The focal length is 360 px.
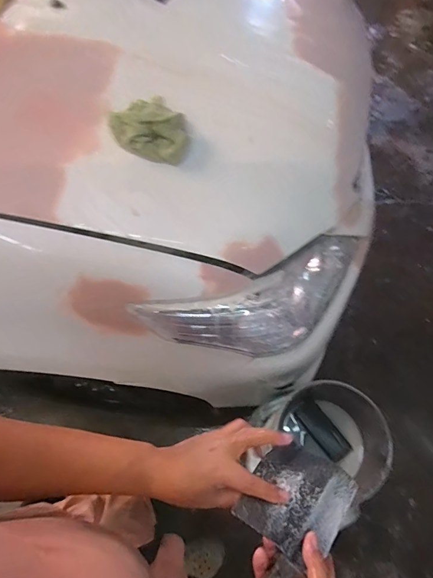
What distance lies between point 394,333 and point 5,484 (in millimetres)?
1583

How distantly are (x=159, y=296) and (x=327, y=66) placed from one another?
85.2 centimetres

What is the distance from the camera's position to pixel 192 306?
2.034ft

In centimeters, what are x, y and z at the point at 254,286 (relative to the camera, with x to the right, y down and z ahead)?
(6.8, -0.5, 64.3)

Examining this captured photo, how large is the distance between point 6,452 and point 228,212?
1.549 ft

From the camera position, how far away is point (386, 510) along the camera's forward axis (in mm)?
1300

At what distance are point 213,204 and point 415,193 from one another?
172.7 centimetres

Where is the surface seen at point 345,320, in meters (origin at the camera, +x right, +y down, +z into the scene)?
(0.586, 0.140, 1.634)

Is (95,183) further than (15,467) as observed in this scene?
Yes

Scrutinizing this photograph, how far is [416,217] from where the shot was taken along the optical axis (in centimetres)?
185.2

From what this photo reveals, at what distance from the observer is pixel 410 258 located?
1.752m

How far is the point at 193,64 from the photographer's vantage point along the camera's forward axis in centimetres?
81.5

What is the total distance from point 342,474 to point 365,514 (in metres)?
1.095

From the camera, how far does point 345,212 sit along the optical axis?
2.539 ft

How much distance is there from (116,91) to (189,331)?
20.87 inches

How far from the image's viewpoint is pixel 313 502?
1.371 ft

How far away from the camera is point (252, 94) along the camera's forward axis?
2.213ft

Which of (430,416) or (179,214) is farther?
(430,416)

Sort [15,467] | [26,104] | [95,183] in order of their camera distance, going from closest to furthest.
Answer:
[15,467] → [95,183] → [26,104]

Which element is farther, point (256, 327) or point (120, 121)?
point (256, 327)

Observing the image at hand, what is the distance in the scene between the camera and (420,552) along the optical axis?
3.977 ft

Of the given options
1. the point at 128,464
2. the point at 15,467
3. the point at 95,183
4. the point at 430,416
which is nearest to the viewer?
the point at 15,467

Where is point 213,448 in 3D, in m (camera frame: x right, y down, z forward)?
(-0.004, 0.190, 0.437)
